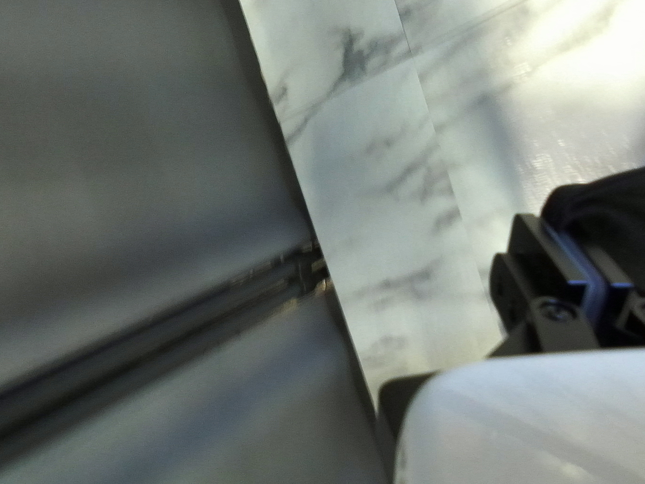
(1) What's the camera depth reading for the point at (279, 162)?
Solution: Roughly 510 mm.
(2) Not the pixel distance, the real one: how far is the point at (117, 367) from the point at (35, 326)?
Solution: Roughly 60 mm.
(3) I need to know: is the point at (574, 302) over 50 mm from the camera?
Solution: Yes.
